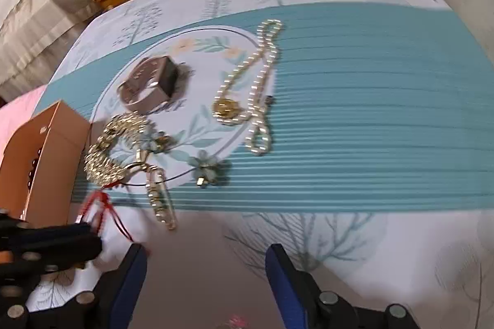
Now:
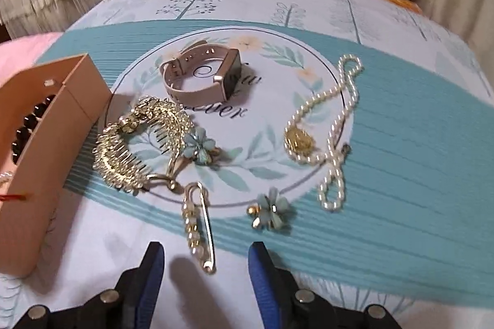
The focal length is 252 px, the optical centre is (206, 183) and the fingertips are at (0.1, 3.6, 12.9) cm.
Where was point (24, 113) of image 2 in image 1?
[31, 160]
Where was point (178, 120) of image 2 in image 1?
[137, 126]
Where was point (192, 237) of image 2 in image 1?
[156, 206]
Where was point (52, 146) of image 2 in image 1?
[53, 176]
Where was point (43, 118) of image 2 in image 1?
[40, 158]
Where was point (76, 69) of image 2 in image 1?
[55, 114]
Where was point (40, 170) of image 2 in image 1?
[49, 197]
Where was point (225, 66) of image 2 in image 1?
[160, 72]
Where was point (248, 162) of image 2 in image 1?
[190, 139]
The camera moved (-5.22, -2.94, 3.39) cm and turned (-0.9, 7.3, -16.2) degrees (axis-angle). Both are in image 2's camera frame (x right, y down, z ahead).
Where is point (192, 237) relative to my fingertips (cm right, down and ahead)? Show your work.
Match in image 1: (156, 206)
Lens distortion: small
Corrected for the turn = (156, 206) rotated by (0.9, -7.3, 16.2) degrees = (118, 183)
Shift in x = 118 - 192 = -74 px
Pixels from centre = 118 - 206 = -88 px
Depth = (focal length * move right - pixels from centre * move ahead) / shift = (252 * (-5.22) - (-88) * 3.39) / (-74) = (-1315.44 - (-298.32)) / (-74) = -1017.12 / (-74) = 13.7 cm
Right of the camera = (x - centre x) * depth / focal length = (192 - 206) * 13.7 / 252 = -0.8 cm
Down from the camera = (y - centre y) * depth / focal length = (237 - 183) * 13.7 / 252 = 2.9 cm
From the fingertips = (right, down, depth) - fingertips = (-0.8, 2.9, 13.7) - (0.1, 3.6, 12.9) = (-0.9, -0.7, 0.8) cm
Between the fingers? maybe
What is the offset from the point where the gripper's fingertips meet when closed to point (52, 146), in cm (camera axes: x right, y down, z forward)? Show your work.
Match in image 1: (53, 176)
Lens distortion: too large to triangulate
Estimated depth ≈ 15.2 cm
Right of the camera ≈ -10.9 cm
Down from the camera ≈ -2.6 cm
From the fingertips = (right, down, depth) - fingertips = (-10.9, -2.6, 15.2) - (0.1, 3.6, 12.9) = (-11.0, -6.2, 2.3) cm
Between the fingers? no
